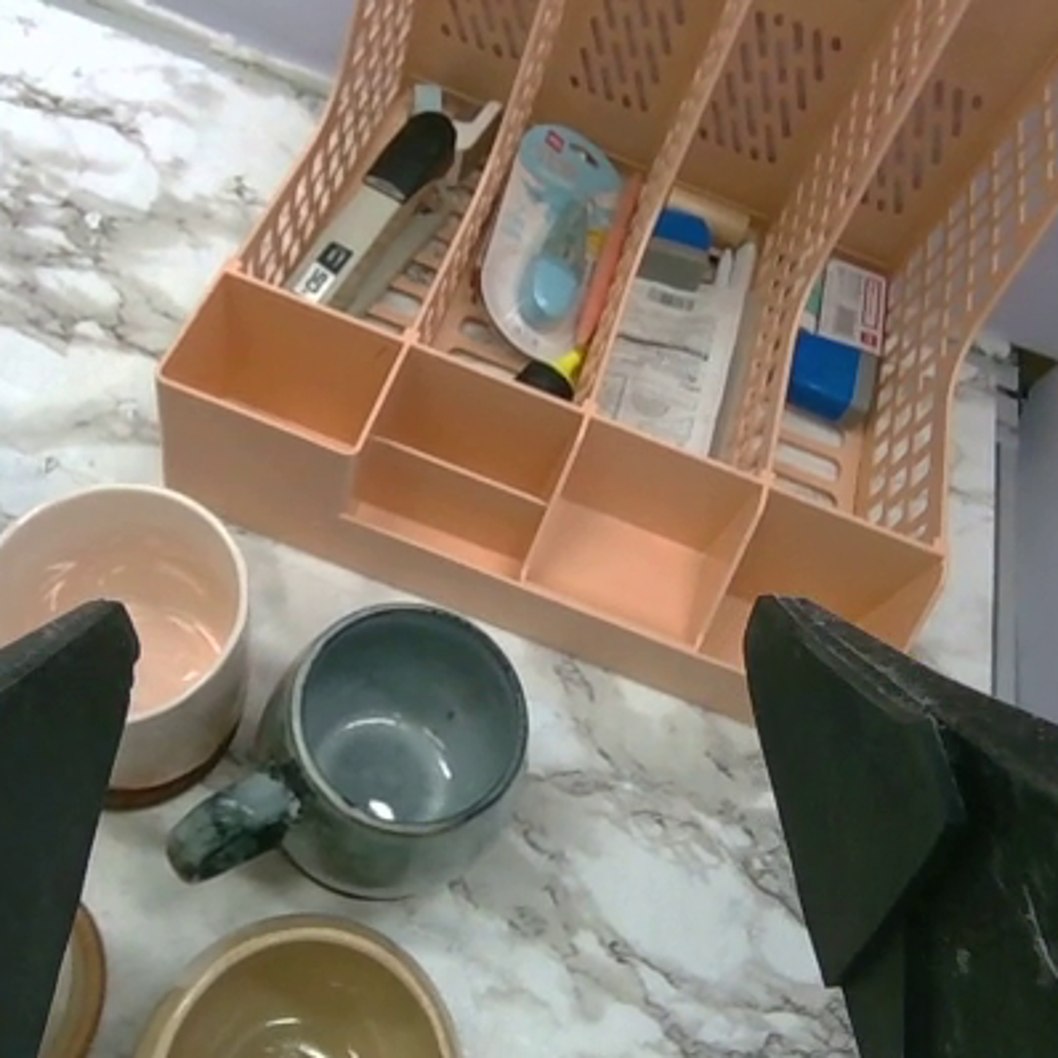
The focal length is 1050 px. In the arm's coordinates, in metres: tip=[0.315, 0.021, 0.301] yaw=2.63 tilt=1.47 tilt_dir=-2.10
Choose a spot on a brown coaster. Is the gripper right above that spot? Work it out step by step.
Brown coaster: pixel (158, 790)
Going straight down, the gripper lands at: (313, 909)
Offset right in the picture: about -0.056 m
Offset up in the picture: about 0.059 m
Picture right, in the arm's axes = (cos(yaw), sin(yaw)) = (cos(2.63), sin(2.63)) = (-0.872, 0.490)
Picture up, in the arm's axes = (-sin(yaw), cos(yaw)) = (-0.490, -0.872)
Move = offset right * picture right + offset up * picture up = -0.056 * (-0.872, 0.490) + 0.059 * (-0.490, -0.872) = (0.020, -0.079) m
Target = tip + move = (0.315, 0.021) + (0.020, -0.079) = (0.335, -0.058) m
Length of the move = sqrt(0.020^2 + (-0.079)^2) = 0.081 m
Lined up (within 0.02 m)? 0.081 >= 0.02, so no
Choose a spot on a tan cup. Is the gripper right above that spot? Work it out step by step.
Tan cup: pixel (147, 548)
Going straight down, the gripper lands at: (313, 909)
Offset right in the picture: about -0.069 m
Offset up in the picture: about 0.131 m
Picture right, in the arm's axes = (cos(yaw), sin(yaw)) = (cos(2.63), sin(2.63)) = (-0.872, 0.490)
Picture up, in the arm's axes = (-sin(yaw), cos(yaw)) = (-0.490, -0.872)
Move = offset right * picture right + offset up * picture up = -0.069 * (-0.872, 0.490) + 0.131 * (-0.490, -0.872) = (-0.004, -0.148) m
Target = tip + move = (0.315, 0.021) + (-0.004, -0.148) = (0.311, -0.127) m
Length of the move = sqrt((-0.004)^2 + (-0.148)^2) = 0.148 m
Lined up (within 0.02 m)? 0.148 >= 0.02, so no
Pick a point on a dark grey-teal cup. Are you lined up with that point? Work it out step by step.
Dark grey-teal cup: pixel (394, 729)
Going straight down, the gripper lands at: (313, 909)
Offset right in the picture: about 0.033 m
Offset up in the picture: about 0.087 m
Picture right, in the arm's axes = (cos(yaw), sin(yaw)) = (cos(2.63), sin(2.63)) = (-0.872, 0.490)
Picture up, in the arm's axes = (-sin(yaw), cos(yaw)) = (-0.490, -0.872)
Move = offset right * picture right + offset up * picture up = 0.033 * (-0.872, 0.490) + 0.087 * (-0.490, -0.872) = (-0.071, -0.060) m
Target = tip + move = (0.315, 0.021) + (-0.071, -0.060) = (0.244, -0.039) m
Length of the move = sqrt((-0.071)^2 + (-0.060)^2) = 0.093 m
Lined up (within 0.02 m)? 0.093 >= 0.02, so no
